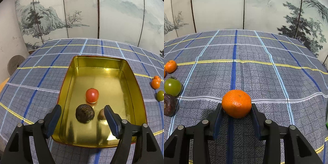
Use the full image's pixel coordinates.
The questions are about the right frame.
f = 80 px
> Teleop here, how wide is the mandarin seen at [237, 103] so I can set the jaws, in m?
0.039 m
> Distance between the mandarin seen at [237, 103] and the checked tablecloth seen at [264, 76] please
Use m.
0.101 m
> Which is nearer to us in this shot, the mandarin seen at [237, 103] or the checked tablecloth seen at [264, 76]?
The mandarin
